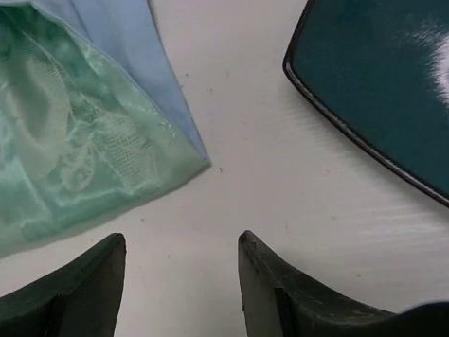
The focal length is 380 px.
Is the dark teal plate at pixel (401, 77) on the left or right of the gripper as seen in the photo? Should be right.
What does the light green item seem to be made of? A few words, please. shiny, satin-like patterned fabric
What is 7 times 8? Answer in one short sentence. Seven times eight is 56.
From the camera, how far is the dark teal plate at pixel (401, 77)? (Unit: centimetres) 15.7 cm from the camera.
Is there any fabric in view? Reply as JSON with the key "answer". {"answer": "yes"}
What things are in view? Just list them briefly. green and blue cloth, dark teal object, gripper fingers, pale tabletop
